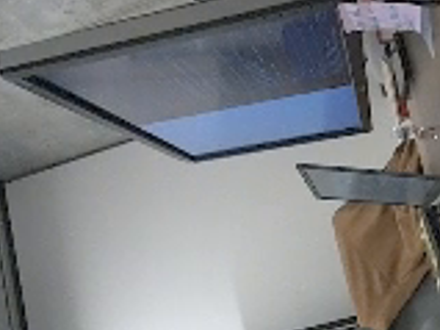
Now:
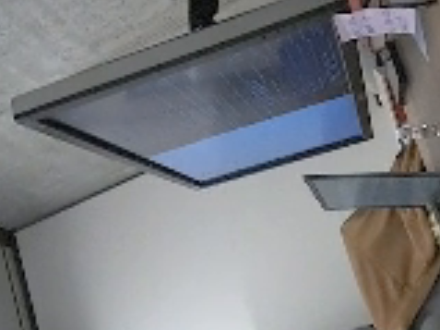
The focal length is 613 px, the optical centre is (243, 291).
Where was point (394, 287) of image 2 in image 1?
[380, 281]
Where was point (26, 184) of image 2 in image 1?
[19, 136]
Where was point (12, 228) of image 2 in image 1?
[2, 179]
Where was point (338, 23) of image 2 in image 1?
[343, 13]
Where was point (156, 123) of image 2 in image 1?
[152, 92]
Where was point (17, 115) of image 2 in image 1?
[4, 69]
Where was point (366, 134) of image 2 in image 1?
[365, 126]
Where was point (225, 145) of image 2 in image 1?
[221, 122]
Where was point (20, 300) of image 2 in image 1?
[4, 253]
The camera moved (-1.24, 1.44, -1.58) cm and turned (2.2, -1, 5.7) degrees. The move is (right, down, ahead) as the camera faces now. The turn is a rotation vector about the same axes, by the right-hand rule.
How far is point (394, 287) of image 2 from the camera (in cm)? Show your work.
Same point in image 1: (380, 281)
Lens distortion: small
Without the rotation = (380, 281) rotated by (-2.2, 1, -5.7) degrees = (391, 290)
Disparity in x = 391 - 394 = -3 px, too small to triangulate
Depth by eye ≈ 180.0 cm
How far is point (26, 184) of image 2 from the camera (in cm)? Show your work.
Same point in image 1: (19, 136)
Lens distortion: small, but non-square pixels can throw off triangulation
Depth by eye ≈ 230.2 cm
